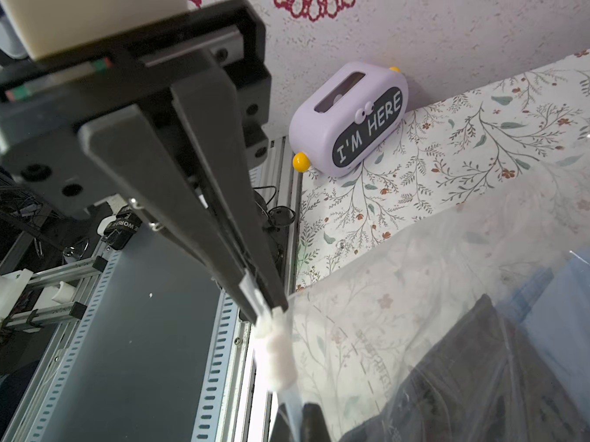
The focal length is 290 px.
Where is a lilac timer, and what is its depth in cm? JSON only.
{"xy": [345, 120], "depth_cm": 45.9}
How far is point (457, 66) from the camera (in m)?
0.537
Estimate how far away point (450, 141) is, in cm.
47.5
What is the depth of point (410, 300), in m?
0.374
